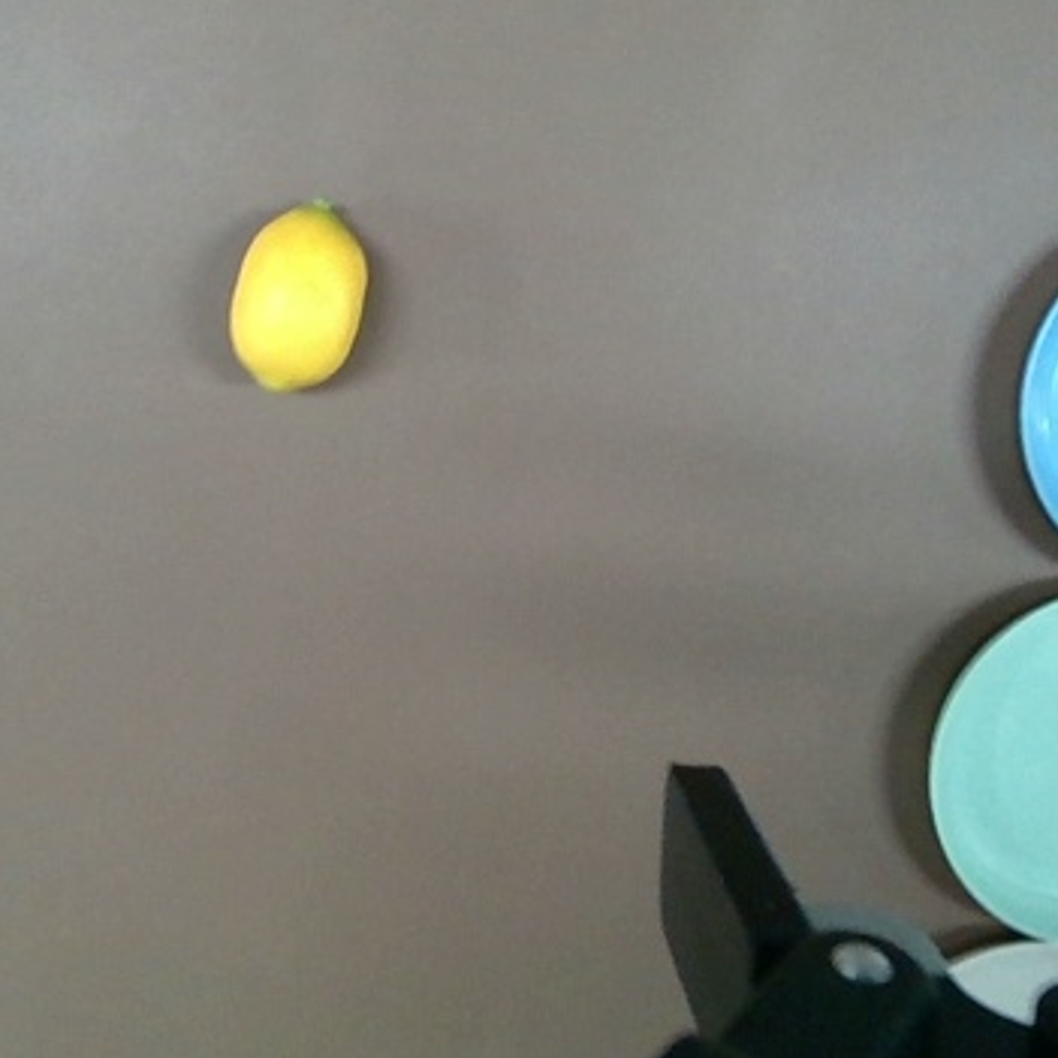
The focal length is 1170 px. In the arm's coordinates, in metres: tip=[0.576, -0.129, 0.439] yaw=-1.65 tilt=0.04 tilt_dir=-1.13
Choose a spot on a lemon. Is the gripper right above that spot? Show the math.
Lemon: pixel (302, 275)
Where the gripper would land: (345, 446)
Gap right in the picture ≈ -0.017 m
Gap up in the picture ≈ 0.085 m
Picture right, in the arm's axes = (cos(yaw), sin(yaw)) = (cos(-1.65), sin(-1.65)) = (-0.079, -0.997)
Picture up, in the arm's axes = (-sin(yaw), cos(yaw)) = (0.997, -0.079)
Move = gap right × picture right + gap up × picture up = -0.017 × (-0.079, -0.997) + 0.085 × (0.997, -0.079) = (0.086, 0.010) m
New position = tip + move = (0.576, -0.129) + (0.086, 0.010) = (0.662, -0.119) m
Length of the move = √(0.086² + 0.010²) = 0.087 m
Lined up (within 0.02 m)? 0.087 ≥ 0.02, so no
